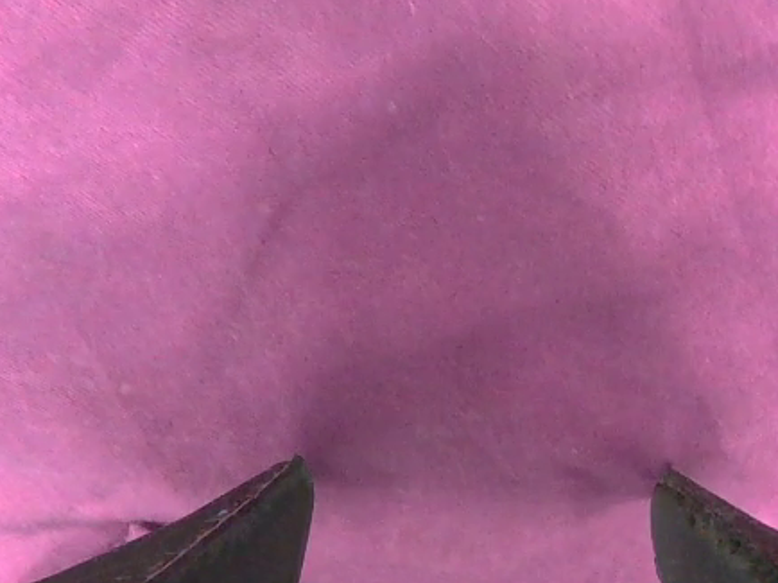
<question>From this vantage point, how far off is the cloth @ x=495, y=235? Round it.</question>
<answer>0.11 metres</answer>
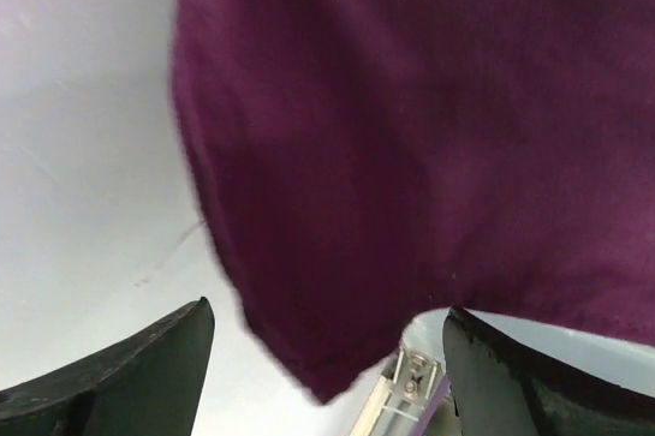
<question>From this vantage point, how far off is the cloth @ x=421, y=133? Round it.</question>
<answer>0.13 metres</answer>
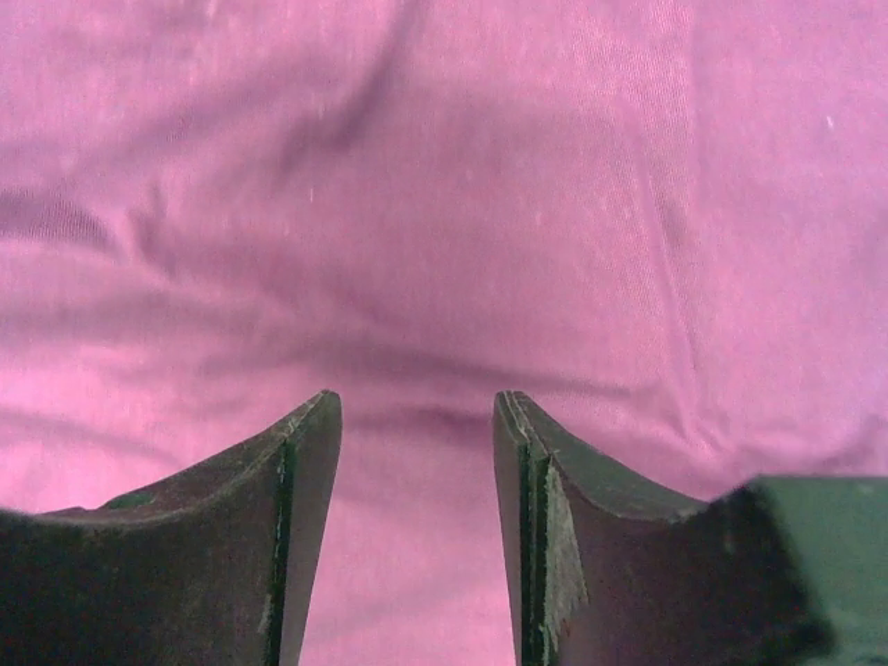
<question>From this vantage point, how far off is the cloth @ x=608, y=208? Round it.</question>
<answer>0.17 metres</answer>
